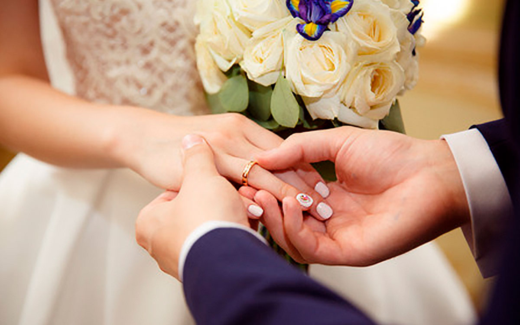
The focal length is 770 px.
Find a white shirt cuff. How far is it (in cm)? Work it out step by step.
Location: (481, 197)
Endpoints: (470, 129), (495, 274)
Span in pixels = sqrt((495 - 470)**2 + (274 - 129)**2) = 147 px
True span ~ 10.5 cm
Distance from the camera = focal length * true span / span in pixels = 770 * 10.5 / 147 = 55.0 cm
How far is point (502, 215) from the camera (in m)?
0.547
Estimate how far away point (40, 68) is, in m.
0.722
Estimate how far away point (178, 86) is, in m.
0.686
